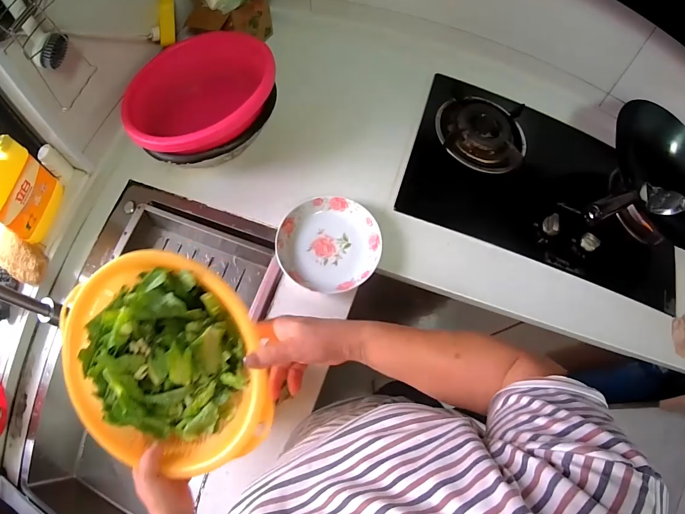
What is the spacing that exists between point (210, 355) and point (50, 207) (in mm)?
556

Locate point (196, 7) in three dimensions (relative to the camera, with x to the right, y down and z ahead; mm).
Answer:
(-360, -610, 723)

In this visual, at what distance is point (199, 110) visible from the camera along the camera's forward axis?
0.60 meters

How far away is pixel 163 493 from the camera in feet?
1.13

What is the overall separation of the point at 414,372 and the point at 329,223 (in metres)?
0.35

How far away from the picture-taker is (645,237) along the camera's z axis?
2.235 ft

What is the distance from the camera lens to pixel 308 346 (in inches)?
14.95

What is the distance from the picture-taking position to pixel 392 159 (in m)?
0.77

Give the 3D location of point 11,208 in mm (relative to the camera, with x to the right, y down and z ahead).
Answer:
(-642, -95, 513)

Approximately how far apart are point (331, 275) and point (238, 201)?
0.24m

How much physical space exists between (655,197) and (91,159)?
1293mm

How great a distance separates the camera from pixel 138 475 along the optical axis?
0.35m

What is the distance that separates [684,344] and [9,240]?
150.1cm

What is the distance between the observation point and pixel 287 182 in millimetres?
733

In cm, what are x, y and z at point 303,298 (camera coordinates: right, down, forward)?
(-6.4, 6.8, 61.6)

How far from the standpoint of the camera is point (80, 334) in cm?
39.0

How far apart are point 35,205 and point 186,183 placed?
0.34 m

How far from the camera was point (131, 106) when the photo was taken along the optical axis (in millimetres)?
629
